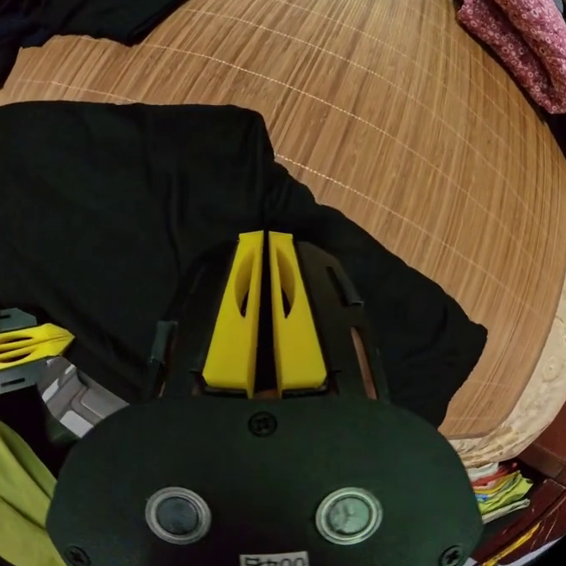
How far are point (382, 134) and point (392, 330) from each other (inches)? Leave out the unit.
7.1
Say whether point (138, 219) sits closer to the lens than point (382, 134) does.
yes
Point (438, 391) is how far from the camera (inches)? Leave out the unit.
8.4
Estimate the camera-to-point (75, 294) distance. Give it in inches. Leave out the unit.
6.3
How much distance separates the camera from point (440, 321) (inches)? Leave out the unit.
7.9
